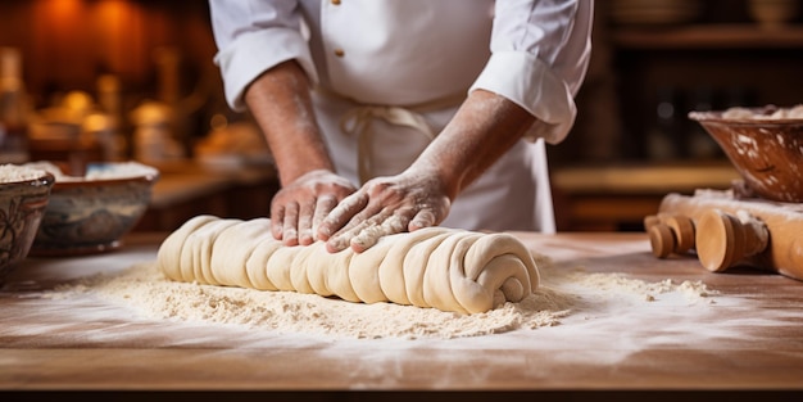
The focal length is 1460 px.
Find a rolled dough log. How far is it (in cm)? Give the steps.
Position in the image: (357, 274)
Opposite edges: (159, 253), (536, 276)
Size in the image = √((536 − 159)² + (276 − 253)²) = 378 px
Real size ≈ 47.3 cm
Distance = focal length × real size ÷ size in the image = 1460 × 47.3 ÷ 378 = 182.7 cm
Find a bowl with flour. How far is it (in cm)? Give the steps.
Position in the image: (92, 207)
Opposite edges: (31, 248), (157, 170)
Size in the image = √((157 − 31)² + (248 − 170)²) = 148 px
Real size ≈ 22.3 cm
Distance = focal length × real size ÷ size in the image = 1460 × 22.3 ÷ 148 = 220.0 cm
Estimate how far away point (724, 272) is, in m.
2.032
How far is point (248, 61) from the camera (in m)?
2.312
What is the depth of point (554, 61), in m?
2.178
